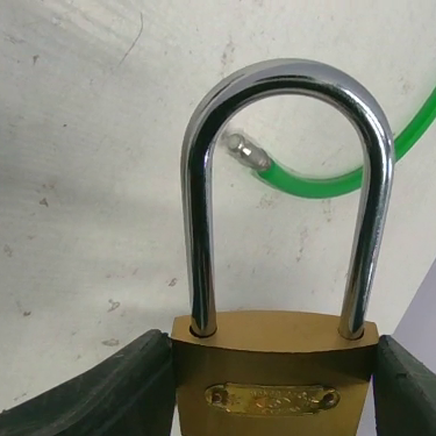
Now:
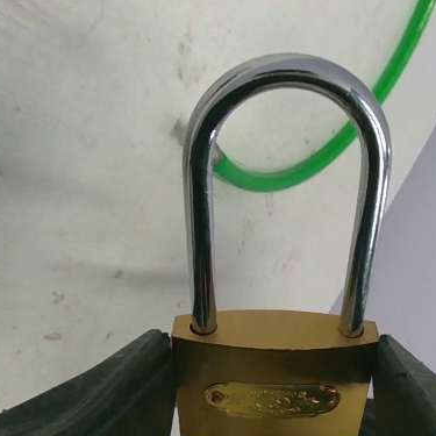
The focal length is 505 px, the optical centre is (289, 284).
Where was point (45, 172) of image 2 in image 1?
[95, 185]
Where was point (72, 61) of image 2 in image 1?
[115, 77]
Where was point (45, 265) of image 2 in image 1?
[100, 274]
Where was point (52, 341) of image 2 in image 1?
[111, 346]
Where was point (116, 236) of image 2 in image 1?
[169, 245]
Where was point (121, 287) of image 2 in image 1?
[176, 295]
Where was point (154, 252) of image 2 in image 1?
hidden
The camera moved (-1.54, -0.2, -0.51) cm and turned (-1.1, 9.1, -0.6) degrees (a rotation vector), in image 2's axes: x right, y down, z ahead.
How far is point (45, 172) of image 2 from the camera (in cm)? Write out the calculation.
Same point in image 1: (95, 185)
Lens distortion: small
With the camera's turn undone = (95, 185) rotated by (1.1, -9.1, 0.6) degrees = (-4, 164)
Shift in x = -4 − 45 = -49 px
Pixels from centre = -4 − 289 = -293 px
Depth = (focal length × move right − pixels from centre × move ahead) ÷ shift = (505 × (-1.54) − (-293) × (-0.51)) ÷ (-49) = (-777.7 − 149.43) ÷ (-49) = -927.13 ÷ (-49) = 18.9 cm
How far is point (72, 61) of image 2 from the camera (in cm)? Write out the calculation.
Same point in image 1: (115, 77)
Lens distortion: small
With the camera's turn undone = (115, 77) rotated by (1.1, -9.1, 0.6) degrees = (20, 48)
Shift in x = 20 − 72 = -52 px
Pixels from centre = 20 − 289 = -269 px
Depth = (focal length × move right − pixels from centre × move ahead) ÷ shift = (505 × (-1.54) − (-269) × (-0.51)) ÷ (-52) = (-777.7 − 137.19) ÷ (-52) = -914.89 ÷ (-52) = 17.6 cm
